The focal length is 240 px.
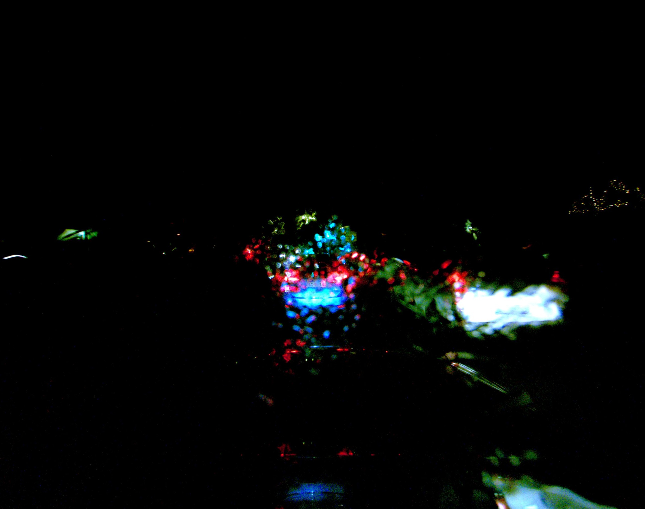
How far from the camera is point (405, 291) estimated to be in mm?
5851

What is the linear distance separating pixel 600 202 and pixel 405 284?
16081mm

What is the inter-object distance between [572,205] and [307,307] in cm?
2026

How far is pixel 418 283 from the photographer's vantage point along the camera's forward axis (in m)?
4.95

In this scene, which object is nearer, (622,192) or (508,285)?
(508,285)

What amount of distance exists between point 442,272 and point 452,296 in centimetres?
45

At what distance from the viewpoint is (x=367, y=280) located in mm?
15099

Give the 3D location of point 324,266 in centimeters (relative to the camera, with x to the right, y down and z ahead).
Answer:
(-6, 29, 538)

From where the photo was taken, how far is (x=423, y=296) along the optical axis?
15.7 feet

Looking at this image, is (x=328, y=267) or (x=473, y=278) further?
(x=328, y=267)

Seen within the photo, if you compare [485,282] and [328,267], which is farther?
[328,267]

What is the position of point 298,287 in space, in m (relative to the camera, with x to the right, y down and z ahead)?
(-0.64, 0.75, 5.39)

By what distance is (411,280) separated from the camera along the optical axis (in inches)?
217

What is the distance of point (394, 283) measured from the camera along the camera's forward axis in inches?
271

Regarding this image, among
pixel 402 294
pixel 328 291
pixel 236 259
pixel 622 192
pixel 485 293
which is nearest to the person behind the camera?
pixel 485 293

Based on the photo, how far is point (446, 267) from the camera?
390 cm

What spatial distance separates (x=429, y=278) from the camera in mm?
4320

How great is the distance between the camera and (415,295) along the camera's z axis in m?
5.19

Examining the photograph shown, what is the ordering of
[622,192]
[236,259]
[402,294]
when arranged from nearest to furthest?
[402,294]
[622,192]
[236,259]

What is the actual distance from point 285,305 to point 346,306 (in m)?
1.34

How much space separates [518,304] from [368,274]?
11692mm

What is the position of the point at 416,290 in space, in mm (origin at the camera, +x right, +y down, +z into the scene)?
(1884, 784, 5099)

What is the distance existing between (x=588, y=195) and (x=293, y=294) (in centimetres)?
2006
